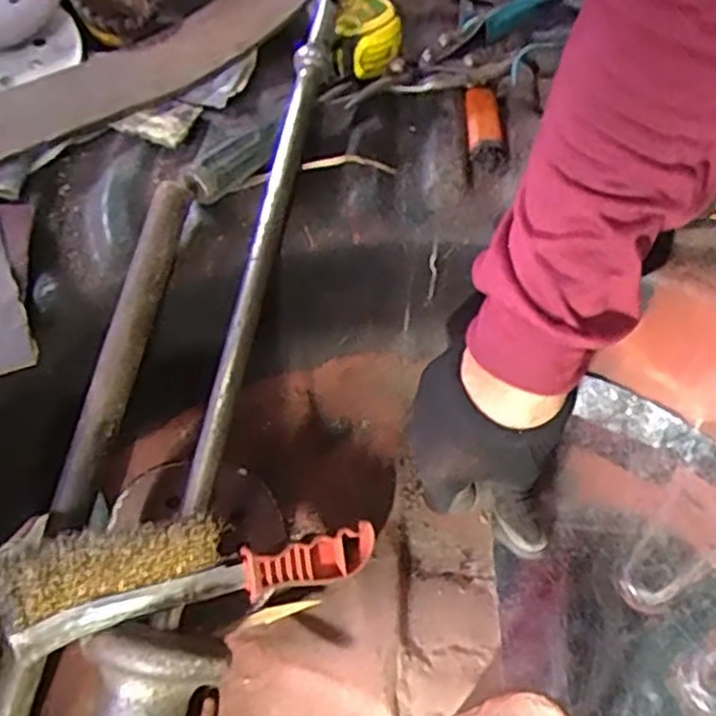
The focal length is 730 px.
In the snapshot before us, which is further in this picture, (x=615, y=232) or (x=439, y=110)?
(x=439, y=110)

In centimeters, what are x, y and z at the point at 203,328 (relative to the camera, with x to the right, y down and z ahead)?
(-10.2, -1.9, 48.0)

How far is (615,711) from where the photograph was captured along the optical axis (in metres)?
0.407

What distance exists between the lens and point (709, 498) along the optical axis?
50.6 centimetres

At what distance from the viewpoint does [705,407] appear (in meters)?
0.519

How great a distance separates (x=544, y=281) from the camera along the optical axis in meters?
0.388

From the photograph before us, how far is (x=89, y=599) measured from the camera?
0.357m

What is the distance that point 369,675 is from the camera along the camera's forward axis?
1.354 ft

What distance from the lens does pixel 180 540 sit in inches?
15.03

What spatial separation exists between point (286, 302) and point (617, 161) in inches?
9.38

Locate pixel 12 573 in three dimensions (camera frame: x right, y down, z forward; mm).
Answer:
(-162, 101, 335)

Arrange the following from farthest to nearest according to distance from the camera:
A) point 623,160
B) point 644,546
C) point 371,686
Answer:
point 644,546 > point 371,686 > point 623,160

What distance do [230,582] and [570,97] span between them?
12.43 inches

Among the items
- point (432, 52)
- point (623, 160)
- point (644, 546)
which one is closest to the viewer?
point (623, 160)

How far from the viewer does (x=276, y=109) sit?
555mm

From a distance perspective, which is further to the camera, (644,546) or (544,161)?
(644,546)

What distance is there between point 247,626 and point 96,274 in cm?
23.6

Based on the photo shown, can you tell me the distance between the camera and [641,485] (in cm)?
51.3

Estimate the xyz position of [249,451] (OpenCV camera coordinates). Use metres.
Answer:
(-0.077, 0.067, 0.518)

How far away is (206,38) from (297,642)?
0.428 meters

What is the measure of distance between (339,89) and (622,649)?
0.419 m

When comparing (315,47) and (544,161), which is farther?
(315,47)

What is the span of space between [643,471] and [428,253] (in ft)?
0.722
